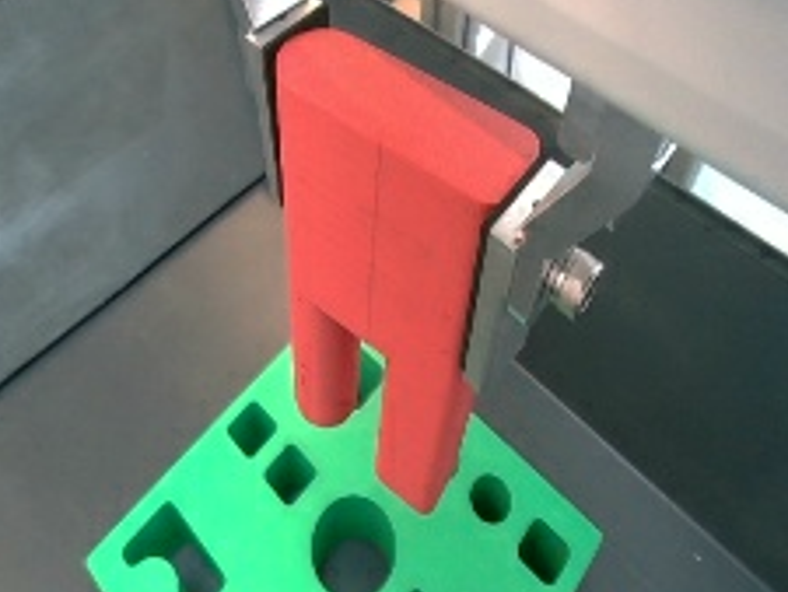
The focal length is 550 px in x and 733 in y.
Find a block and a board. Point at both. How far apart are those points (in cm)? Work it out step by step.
Block: at (376, 187), depth ≈ 11.9 cm
Board: at (253, 572), depth ≈ 33.6 cm
Gap across the image ≈ 14.1 cm
Depth gap = 33.6 − 11.9 = 21.7 cm
Total distance = √(gap across the image² + depth gap²) = √(14.1² + 21.7²) = 25.9 cm
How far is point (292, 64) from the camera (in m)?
0.123
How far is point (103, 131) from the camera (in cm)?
49.8
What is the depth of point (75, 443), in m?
0.436
